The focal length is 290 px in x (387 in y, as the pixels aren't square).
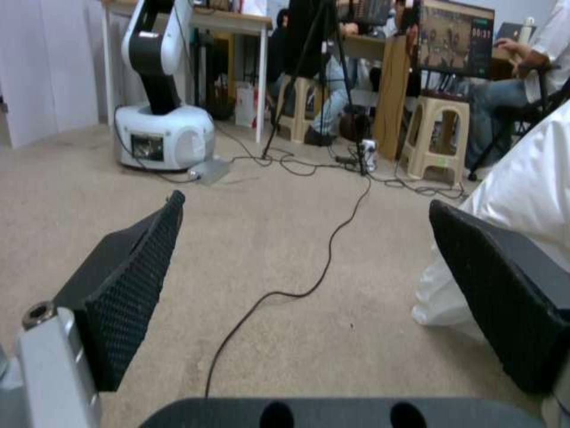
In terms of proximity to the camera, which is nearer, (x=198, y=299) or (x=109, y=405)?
(x=109, y=405)

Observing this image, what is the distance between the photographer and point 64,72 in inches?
72.43

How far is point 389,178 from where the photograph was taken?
6.030ft

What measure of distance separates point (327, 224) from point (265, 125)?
1.660 meters

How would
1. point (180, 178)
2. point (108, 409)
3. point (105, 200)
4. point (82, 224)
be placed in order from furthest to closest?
point (180, 178) > point (105, 200) > point (82, 224) > point (108, 409)

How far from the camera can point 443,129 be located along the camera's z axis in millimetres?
1906

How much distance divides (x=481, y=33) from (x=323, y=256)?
1648 mm

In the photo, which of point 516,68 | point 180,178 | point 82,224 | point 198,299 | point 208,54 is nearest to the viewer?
point 198,299

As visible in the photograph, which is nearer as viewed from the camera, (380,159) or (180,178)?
(180,178)

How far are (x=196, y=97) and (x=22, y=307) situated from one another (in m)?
2.510

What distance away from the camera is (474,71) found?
1.798 m

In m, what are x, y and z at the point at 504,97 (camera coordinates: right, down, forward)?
(1.376, -0.575, 1.802)

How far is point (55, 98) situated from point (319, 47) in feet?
5.734

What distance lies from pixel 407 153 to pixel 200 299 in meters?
1.710

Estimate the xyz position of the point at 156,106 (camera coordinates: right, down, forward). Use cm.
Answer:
(-68.4, -44.1, 151.5)

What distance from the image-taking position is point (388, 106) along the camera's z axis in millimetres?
2247

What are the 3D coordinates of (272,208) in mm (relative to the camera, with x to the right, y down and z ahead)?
(-61, -33, 1314)

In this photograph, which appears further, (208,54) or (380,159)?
(208,54)

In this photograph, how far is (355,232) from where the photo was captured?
119.7 centimetres

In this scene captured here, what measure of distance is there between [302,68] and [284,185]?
0.944 metres

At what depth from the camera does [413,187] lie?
69.41 inches

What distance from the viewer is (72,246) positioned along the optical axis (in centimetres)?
90.8

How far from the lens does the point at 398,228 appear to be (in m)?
1.269
